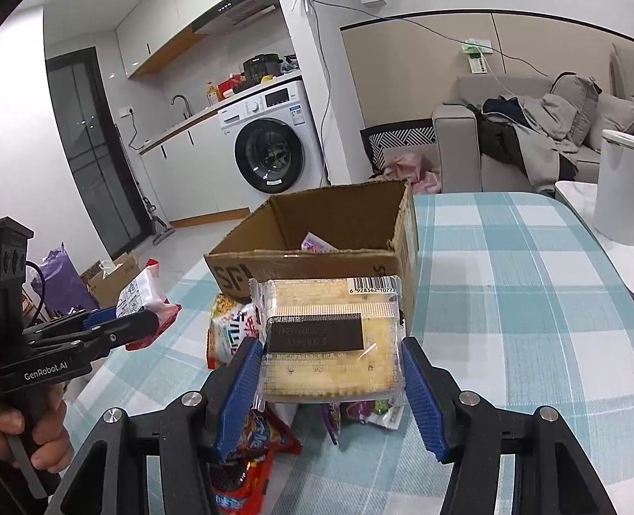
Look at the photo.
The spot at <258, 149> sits 1.8 m from the camera.
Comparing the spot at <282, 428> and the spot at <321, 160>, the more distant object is the spot at <321, 160>.
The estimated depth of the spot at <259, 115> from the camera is 1.6 m.
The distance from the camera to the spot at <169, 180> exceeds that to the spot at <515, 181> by 1.4 m.
